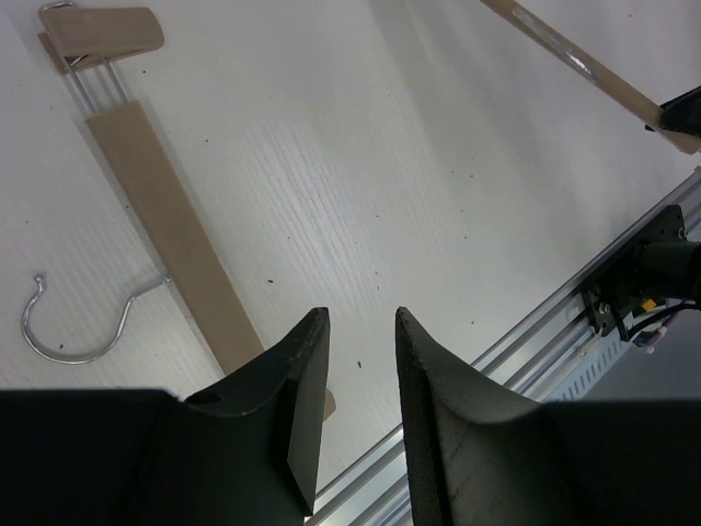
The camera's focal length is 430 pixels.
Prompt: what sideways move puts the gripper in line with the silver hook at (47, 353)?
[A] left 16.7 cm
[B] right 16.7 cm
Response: [A] left 16.7 cm

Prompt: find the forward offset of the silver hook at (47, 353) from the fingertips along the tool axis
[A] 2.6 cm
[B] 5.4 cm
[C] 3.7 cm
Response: [A] 2.6 cm

